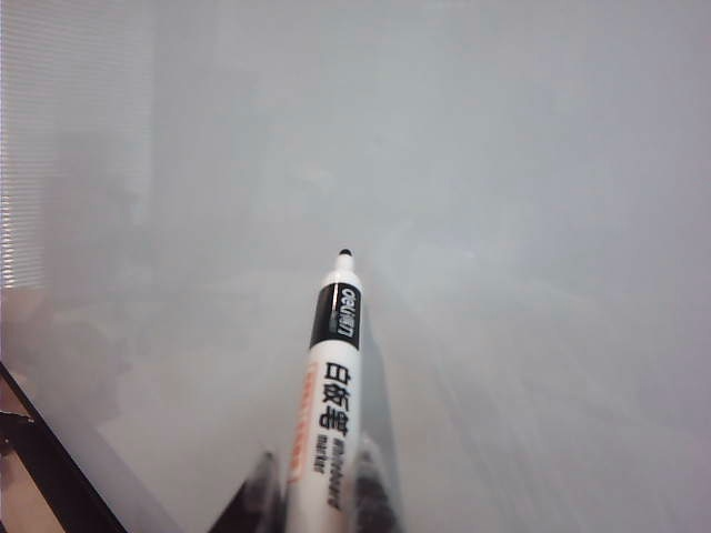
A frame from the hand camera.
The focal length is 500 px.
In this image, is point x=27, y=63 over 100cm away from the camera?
No.
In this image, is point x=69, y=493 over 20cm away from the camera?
Yes.
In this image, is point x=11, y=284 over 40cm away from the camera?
Yes.
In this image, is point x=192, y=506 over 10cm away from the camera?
Yes.
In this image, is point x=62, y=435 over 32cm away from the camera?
Yes.
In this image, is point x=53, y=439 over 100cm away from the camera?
No.
